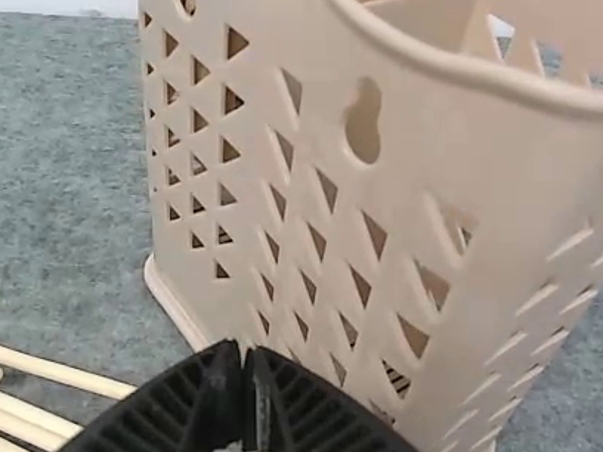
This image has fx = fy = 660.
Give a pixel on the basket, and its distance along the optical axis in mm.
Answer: (398, 169), 121 millimeters
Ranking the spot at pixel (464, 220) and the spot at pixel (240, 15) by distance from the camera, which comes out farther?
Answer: The spot at pixel (240, 15) is the more distant one.
